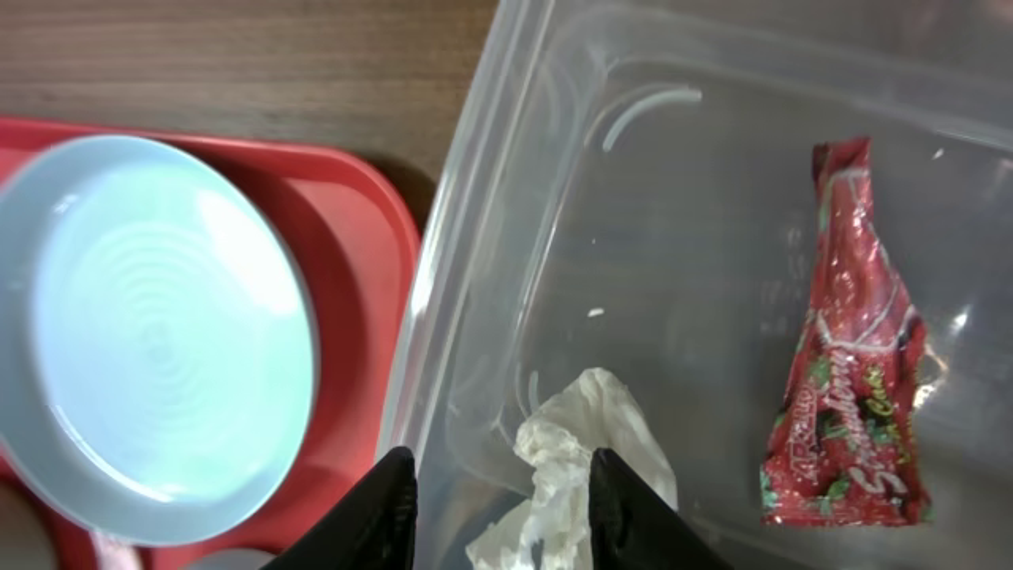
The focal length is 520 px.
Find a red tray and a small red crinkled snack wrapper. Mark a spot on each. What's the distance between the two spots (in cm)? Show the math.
Red tray: pixel (336, 211), depth ≈ 21.8 cm
Small red crinkled snack wrapper: pixel (839, 475), depth ≈ 17.6 cm
Difference in the image plane ≈ 21.1 cm
Depth difference = 21.8 - 17.6 = 4.2 cm
Total distance = sqrt(difference in the image plane^2 + depth difference^2) = sqrt(21.1^2 + 4.2^2) = 21.5 cm
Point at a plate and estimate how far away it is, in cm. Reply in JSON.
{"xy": [160, 342], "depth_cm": 24.2}
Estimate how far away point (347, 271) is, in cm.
22.1
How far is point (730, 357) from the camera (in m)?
0.19
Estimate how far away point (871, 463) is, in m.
0.17
